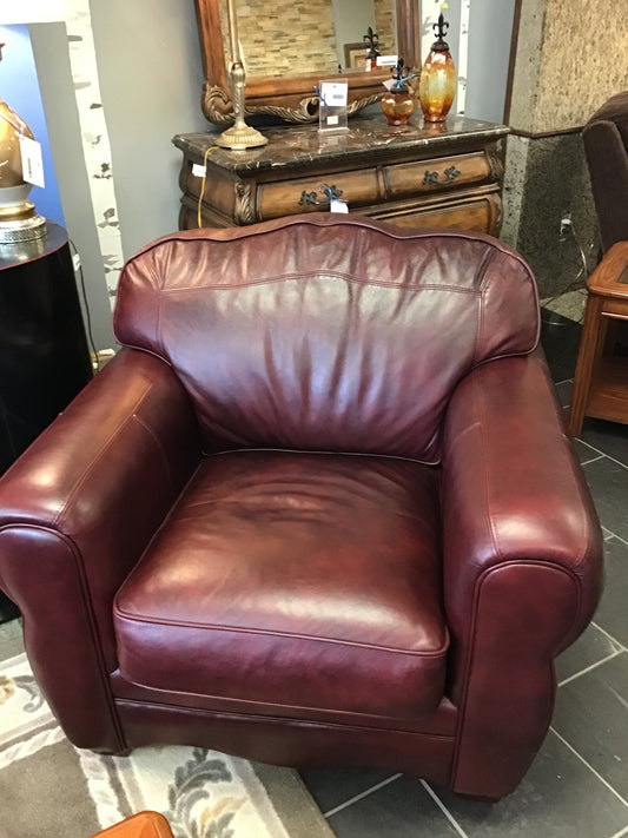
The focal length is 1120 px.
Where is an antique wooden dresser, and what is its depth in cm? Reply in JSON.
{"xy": [349, 175], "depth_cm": 311.7}
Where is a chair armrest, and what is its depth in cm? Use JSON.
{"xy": [513, 556], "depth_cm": 195.5}
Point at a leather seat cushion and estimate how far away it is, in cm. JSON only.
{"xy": [293, 587], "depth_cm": 210.5}
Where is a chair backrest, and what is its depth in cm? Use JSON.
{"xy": [326, 327], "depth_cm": 246.3}
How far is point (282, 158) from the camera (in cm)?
297.8
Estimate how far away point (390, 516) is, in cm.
229.3
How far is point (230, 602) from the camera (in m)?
2.092
